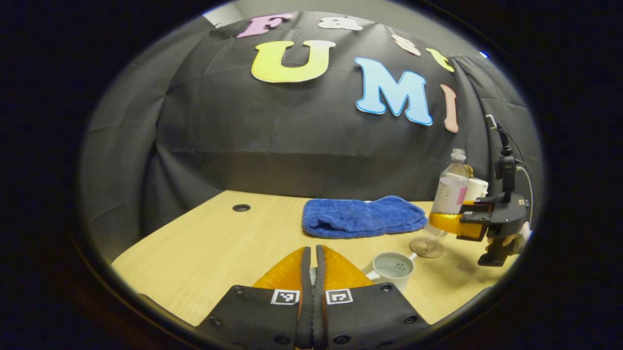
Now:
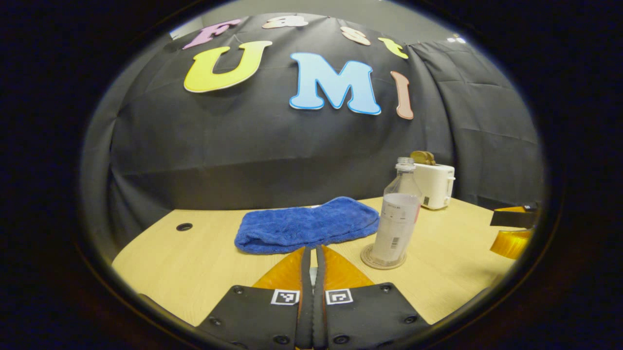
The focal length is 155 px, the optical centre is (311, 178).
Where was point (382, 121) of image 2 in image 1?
[432, 132]
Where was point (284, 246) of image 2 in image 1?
[348, 232]
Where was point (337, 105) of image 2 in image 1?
[396, 112]
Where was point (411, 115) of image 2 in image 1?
[456, 129]
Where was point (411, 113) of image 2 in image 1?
[456, 127]
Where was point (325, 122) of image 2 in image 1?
[384, 127]
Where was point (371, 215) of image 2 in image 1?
[418, 214]
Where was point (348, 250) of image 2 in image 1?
[398, 241]
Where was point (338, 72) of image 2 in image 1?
[397, 81]
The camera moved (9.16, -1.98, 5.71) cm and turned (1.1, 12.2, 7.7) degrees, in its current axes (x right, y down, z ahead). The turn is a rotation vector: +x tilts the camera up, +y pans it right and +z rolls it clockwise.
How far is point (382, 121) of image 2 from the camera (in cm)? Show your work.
Same point in image 1: (432, 132)
Lens distortion: too large to triangulate
Depth by eye ≈ 58.3 cm
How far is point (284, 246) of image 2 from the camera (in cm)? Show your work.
Same point in image 1: (348, 232)
Lens distortion: too large to triangulate
Depth by eye ≈ 29.9 cm
